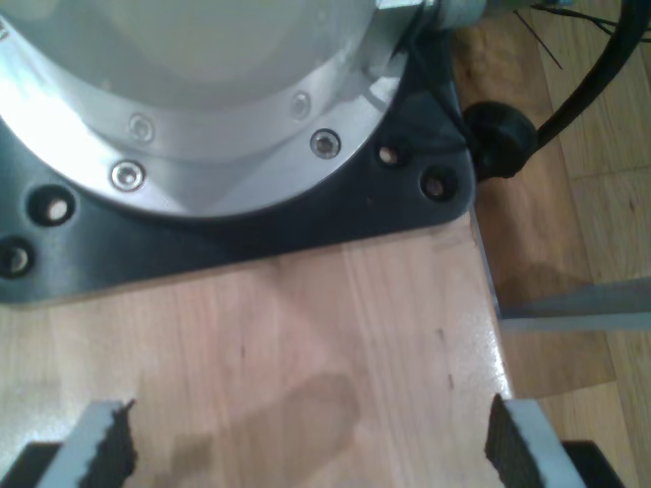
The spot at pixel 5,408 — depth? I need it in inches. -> Approximately 6.5 inches
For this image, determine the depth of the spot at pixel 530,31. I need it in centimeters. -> Approximately 110.1 centimeters
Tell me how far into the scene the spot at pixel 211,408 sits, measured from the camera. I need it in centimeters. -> Approximately 17.2 centimeters
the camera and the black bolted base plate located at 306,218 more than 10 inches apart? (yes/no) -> No
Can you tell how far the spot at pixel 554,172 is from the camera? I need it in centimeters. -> Approximately 108.3 centimeters
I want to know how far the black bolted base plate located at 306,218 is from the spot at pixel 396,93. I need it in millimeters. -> Approximately 43 millimeters
